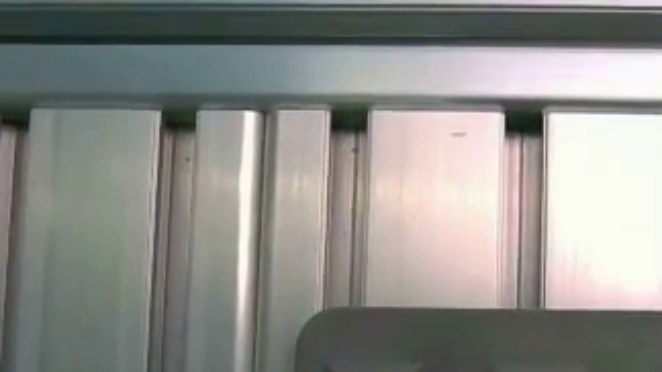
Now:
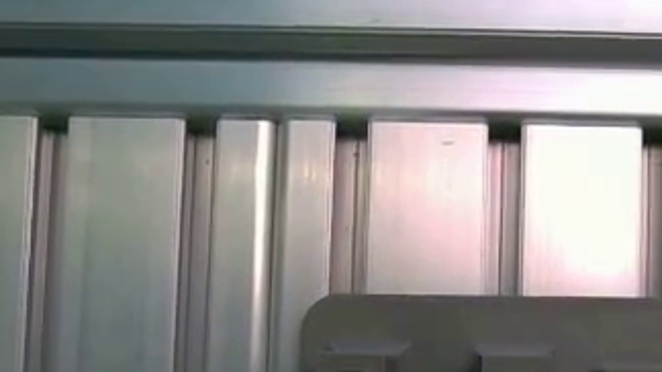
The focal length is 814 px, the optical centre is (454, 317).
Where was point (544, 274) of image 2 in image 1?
[570, 285]
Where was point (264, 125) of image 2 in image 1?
[250, 117]
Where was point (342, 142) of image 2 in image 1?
[338, 135]
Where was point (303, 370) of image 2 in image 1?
out of view
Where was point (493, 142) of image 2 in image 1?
[511, 133]
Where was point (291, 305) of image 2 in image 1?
[279, 321]
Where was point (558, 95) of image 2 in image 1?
[586, 79]
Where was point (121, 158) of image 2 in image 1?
[89, 156]
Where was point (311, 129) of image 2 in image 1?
[303, 121]
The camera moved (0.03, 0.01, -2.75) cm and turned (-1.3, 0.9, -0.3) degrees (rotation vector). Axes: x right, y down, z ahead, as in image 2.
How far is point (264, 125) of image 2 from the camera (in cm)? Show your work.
Match in image 1: (250, 117)
Lens distortion: small
Corrected for the turn = (250, 117) rotated by (1.3, -0.9, 0.3) degrees = (236, 95)
Parallax in y = 95 - 125 = -30 px
Pixels from centre = 95 - 317 = -222 px
Depth = (focal length × move down - pixels from centre × move ahead) / parallax = (814 × 0.01 - (-222) × (-2.75)) / (-30) = (8.14 - 610.5) / (-30) = -602.36 / (-30) = 20.1 cm
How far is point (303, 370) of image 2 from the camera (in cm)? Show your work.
Match in image 1: out of view, so can't triangulate
Estimated depth ≈ 20.0 cm
